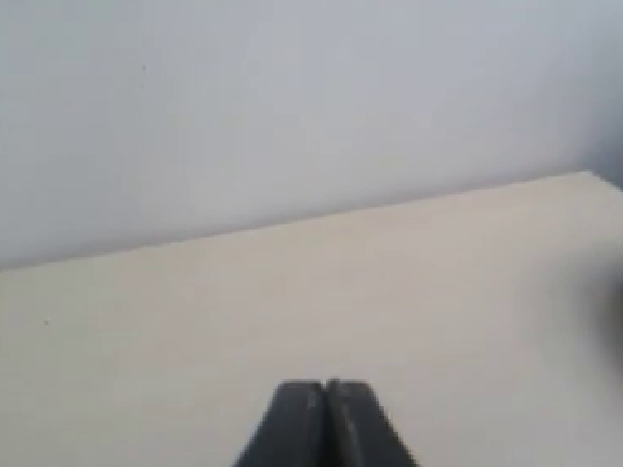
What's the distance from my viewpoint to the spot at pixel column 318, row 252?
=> roughly 31.4 inches
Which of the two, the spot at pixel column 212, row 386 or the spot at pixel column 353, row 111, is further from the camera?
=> the spot at pixel column 353, row 111
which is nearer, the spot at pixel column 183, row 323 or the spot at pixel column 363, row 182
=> the spot at pixel column 183, row 323
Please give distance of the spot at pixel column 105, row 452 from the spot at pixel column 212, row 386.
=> roughly 3.8 inches
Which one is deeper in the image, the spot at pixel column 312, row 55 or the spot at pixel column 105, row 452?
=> the spot at pixel column 312, row 55
